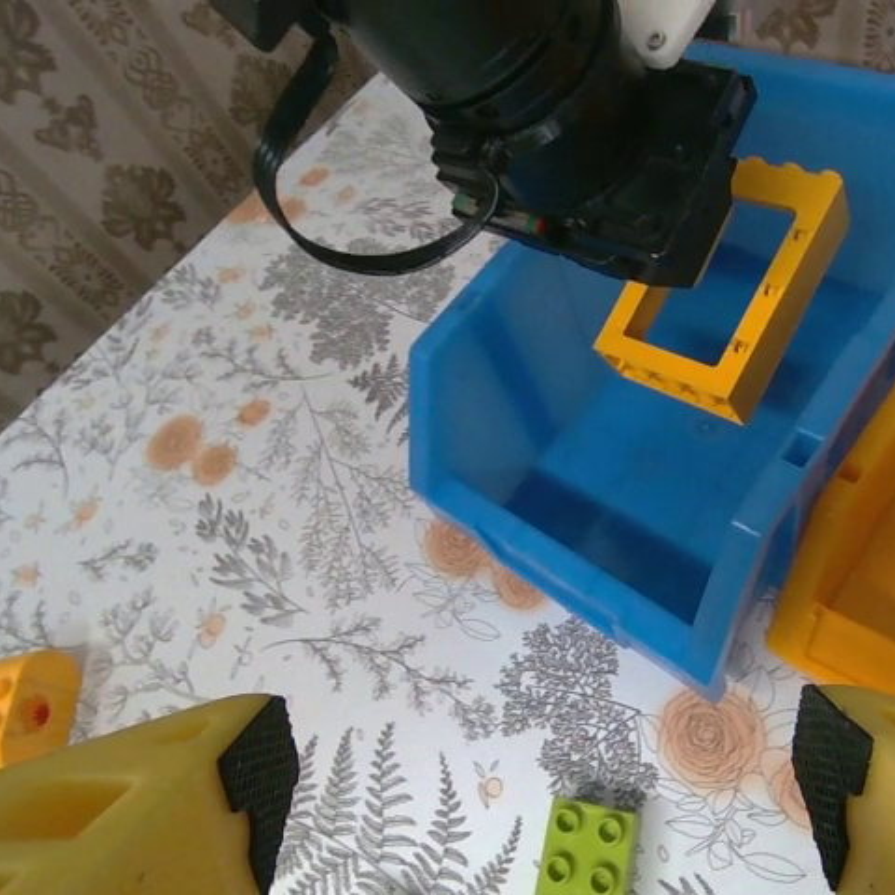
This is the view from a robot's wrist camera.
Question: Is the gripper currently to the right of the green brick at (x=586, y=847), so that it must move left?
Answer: no

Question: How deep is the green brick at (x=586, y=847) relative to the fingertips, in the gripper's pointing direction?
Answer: 10.6 cm

